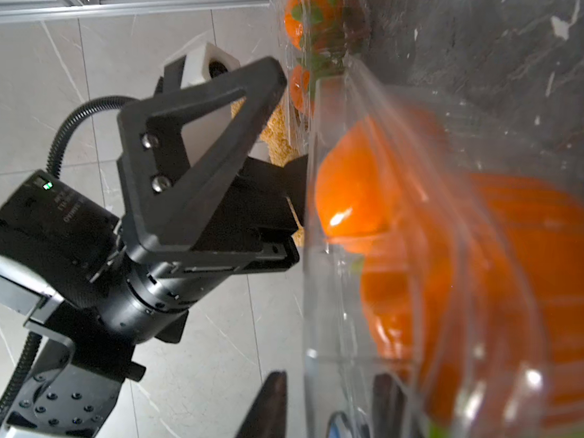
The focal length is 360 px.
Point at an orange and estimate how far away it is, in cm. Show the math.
Location: (311, 1)
Opposite edges: (284, 15), (341, 15)
Size in pixels = 341 − 284 = 57 px
Real size ≈ 5.1 cm
Depth = focal length × real size / size in pixels = 360 × 5.1 / 57 = 32.2 cm
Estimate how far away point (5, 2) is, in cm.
65.5
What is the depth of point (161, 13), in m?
0.71
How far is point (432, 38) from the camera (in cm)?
20.0
